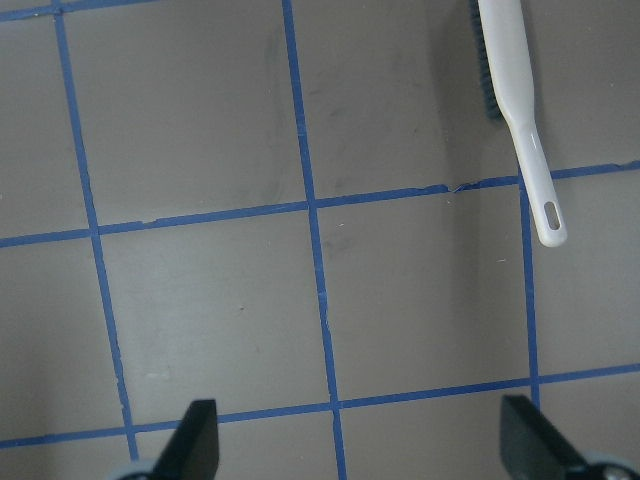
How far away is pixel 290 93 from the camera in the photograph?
0.50 m

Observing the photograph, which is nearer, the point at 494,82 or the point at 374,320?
the point at 494,82

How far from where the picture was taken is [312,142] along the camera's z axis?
50.8 centimetres

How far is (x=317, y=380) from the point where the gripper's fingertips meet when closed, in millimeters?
399

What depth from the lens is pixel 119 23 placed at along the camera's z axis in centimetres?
48.9

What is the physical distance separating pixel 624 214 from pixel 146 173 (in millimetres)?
539

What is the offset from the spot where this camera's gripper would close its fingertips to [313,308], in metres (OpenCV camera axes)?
(-0.025, 0.022, 0.373)

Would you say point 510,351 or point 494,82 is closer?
point 494,82

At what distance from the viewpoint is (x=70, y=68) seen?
1.621 ft

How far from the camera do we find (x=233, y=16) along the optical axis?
490 mm

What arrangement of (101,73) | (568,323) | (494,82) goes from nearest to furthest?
(494,82), (101,73), (568,323)

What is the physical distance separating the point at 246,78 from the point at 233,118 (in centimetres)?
4.5

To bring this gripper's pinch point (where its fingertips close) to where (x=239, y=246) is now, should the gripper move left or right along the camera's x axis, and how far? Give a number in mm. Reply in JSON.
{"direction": "left", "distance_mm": 108}

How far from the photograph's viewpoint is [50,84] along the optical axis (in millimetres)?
495

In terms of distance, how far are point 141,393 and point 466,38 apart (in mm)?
544

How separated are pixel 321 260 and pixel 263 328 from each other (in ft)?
0.34

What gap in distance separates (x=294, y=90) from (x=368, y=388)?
1.150 ft

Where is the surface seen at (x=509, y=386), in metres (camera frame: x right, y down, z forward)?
(0.217, 0.177, 0.547)

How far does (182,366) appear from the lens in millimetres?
539

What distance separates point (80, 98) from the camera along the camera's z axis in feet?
1.64

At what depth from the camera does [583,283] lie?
0.53 m

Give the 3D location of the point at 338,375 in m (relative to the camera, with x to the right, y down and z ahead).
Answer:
(0.015, 0.163, 0.543)

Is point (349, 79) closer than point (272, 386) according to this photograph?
Yes

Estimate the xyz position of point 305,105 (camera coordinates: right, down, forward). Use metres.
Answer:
(-0.022, -0.143, 0.503)

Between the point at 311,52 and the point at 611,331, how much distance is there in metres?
0.47

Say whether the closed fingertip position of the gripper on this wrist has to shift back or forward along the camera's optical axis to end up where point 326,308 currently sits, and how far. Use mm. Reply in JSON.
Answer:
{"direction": "forward", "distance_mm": 373}

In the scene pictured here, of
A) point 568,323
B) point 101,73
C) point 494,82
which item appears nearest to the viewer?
point 494,82
